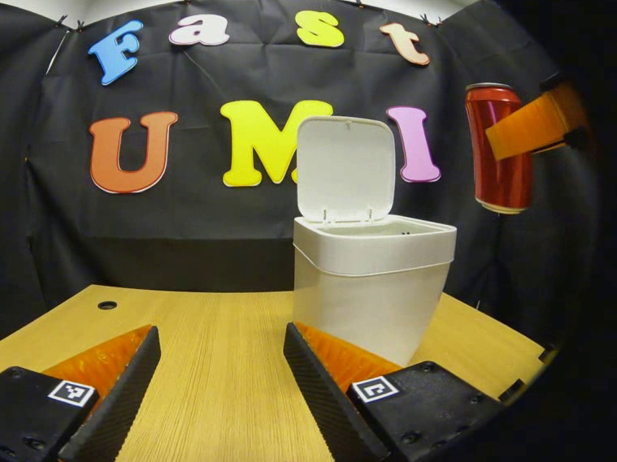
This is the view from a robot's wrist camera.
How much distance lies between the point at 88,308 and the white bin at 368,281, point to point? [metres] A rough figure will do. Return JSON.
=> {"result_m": 0.60}
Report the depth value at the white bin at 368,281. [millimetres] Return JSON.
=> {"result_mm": 269}
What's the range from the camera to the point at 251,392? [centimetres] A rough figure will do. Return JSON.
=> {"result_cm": 31}
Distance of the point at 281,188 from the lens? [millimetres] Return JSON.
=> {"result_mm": 730}
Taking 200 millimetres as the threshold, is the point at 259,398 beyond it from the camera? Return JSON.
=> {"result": true}
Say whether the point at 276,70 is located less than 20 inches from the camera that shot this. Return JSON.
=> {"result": false}
